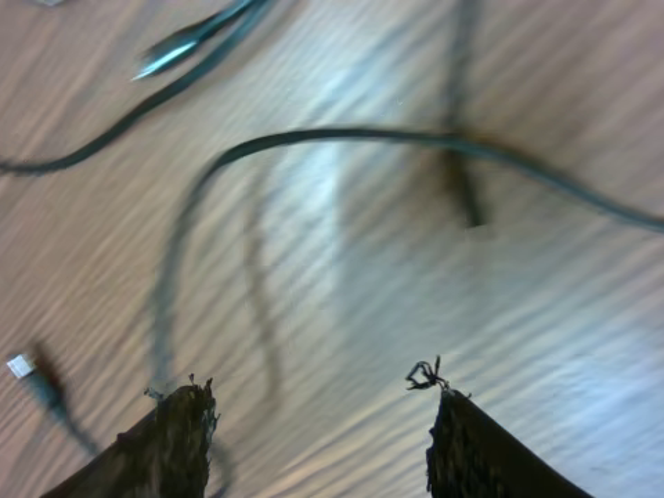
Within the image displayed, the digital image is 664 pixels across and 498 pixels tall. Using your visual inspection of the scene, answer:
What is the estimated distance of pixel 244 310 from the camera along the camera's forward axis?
0.223 meters

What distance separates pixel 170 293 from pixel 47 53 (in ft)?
0.412

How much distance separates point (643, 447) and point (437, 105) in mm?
183

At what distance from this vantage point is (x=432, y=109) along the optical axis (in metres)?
0.182

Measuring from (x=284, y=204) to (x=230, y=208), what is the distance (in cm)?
2.6

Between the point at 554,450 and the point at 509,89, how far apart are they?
169mm

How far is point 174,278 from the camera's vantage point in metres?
0.225

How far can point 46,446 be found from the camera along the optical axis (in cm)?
27.4

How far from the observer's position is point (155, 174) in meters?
0.211

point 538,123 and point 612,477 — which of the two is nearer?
point 538,123

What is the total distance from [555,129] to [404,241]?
75 millimetres

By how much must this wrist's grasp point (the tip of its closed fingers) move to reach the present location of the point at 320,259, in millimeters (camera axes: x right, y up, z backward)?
(-4, 30, -113)

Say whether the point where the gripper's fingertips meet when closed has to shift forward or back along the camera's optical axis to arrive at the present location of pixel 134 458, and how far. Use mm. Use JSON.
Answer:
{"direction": "back", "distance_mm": 33}

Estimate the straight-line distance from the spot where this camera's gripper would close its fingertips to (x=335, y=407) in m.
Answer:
0.143

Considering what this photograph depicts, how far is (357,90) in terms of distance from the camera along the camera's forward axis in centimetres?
18.5

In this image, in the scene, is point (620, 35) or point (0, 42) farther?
point (0, 42)

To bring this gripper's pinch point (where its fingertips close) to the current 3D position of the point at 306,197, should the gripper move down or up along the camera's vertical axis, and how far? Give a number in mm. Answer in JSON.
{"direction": "up", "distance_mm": 58}

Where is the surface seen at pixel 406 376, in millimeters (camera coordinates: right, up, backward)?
(36, -62, -218)

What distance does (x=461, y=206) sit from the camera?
19.1 cm

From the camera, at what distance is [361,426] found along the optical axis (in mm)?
230

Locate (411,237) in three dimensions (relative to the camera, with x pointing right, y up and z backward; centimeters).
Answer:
(3.5, 0.5, -19.9)

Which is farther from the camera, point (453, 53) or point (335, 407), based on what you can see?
point (335, 407)

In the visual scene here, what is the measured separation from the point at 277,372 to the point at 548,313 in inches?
5.20

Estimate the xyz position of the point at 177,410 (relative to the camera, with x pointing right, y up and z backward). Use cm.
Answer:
(-2.7, -2.8, -7.8)

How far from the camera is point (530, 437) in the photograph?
0.216 m
